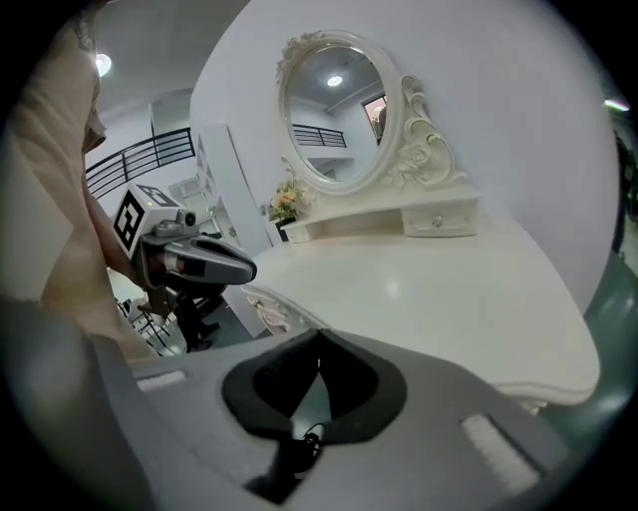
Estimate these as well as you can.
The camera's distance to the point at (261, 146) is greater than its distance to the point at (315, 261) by 38.0 cm.
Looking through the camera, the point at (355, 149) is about 47.2 cm away.
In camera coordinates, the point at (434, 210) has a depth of 27.7 cm.
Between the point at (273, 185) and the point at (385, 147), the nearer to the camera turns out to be the point at (385, 147).
